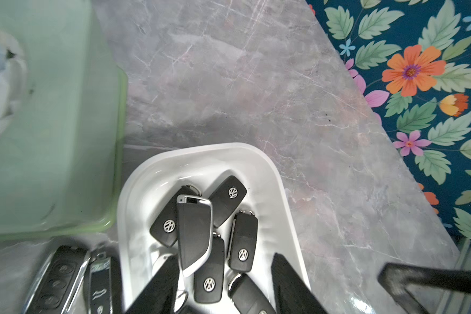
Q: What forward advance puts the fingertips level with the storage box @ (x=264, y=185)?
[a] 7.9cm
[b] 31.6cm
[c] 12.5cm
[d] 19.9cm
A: [c]
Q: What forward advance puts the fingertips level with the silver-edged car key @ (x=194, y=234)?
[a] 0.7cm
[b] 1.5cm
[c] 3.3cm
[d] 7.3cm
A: [d]
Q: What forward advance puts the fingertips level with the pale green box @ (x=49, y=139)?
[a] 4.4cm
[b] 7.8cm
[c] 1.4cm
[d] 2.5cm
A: [a]
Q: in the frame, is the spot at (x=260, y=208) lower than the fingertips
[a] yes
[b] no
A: [b]
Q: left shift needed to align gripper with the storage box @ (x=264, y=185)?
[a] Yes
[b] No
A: [b]
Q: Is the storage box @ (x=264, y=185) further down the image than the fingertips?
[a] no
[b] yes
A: [a]
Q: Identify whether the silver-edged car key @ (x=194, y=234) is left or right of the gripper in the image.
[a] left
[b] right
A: [a]
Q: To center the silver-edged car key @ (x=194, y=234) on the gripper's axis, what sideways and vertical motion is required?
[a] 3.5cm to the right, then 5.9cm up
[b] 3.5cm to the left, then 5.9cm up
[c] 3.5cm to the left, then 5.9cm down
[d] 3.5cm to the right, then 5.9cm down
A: [c]
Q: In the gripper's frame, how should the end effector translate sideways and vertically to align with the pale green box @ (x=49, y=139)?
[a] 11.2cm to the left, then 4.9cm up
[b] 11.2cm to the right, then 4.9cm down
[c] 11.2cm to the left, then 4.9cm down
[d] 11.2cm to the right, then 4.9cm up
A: [a]
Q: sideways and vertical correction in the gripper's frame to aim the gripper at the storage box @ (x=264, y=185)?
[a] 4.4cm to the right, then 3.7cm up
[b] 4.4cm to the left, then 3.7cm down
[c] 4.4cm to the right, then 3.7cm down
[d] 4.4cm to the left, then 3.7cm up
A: [c]
